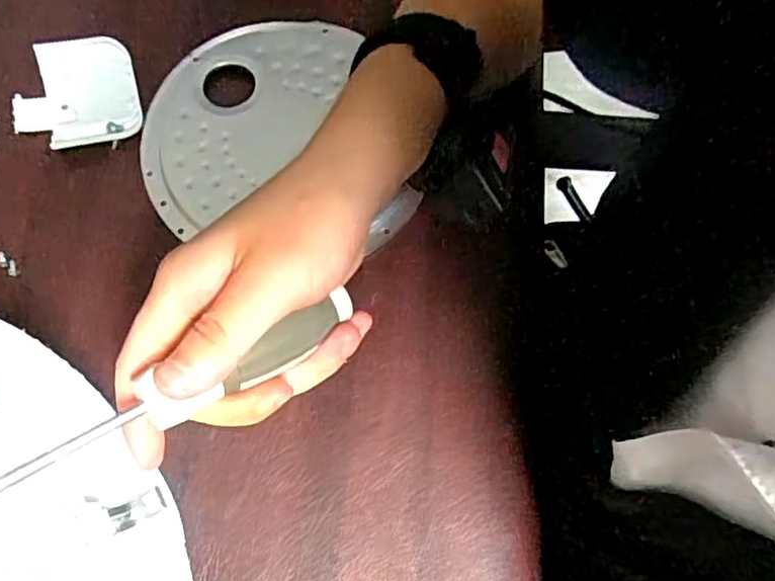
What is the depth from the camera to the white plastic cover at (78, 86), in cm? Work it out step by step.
Opposite edges: (12, 100), (140, 100)
Actual size across the line of sight ~ 8.2 cm
Apparent size = 140 - 12 = 128 px
Focal length ~ 630 px
Distance from the camera = focal length * actual size / apparent size = 630 * 8.2 / 128 = 40.4 cm
